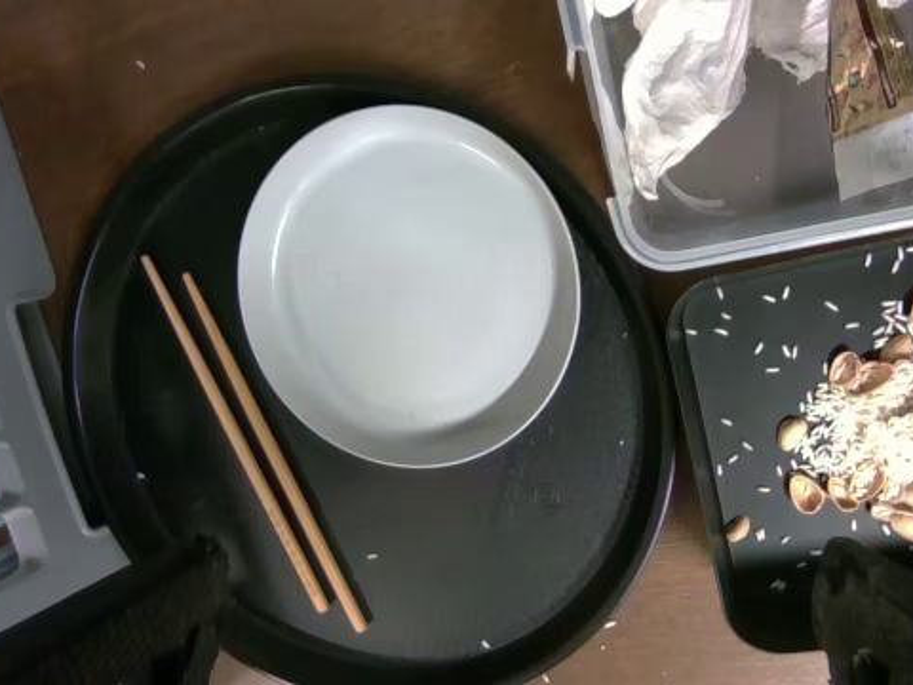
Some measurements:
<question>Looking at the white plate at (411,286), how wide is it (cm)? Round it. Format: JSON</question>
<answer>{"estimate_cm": 19}</answer>
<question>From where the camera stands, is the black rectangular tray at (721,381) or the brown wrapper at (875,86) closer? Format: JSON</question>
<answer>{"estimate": "brown wrapper"}</answer>
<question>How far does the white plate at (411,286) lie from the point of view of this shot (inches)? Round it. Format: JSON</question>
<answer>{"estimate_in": 13}</answer>
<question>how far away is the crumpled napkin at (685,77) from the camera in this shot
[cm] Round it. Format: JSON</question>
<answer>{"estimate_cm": 27}</answer>
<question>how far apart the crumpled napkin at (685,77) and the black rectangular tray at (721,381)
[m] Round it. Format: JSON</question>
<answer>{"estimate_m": 0.15}</answer>
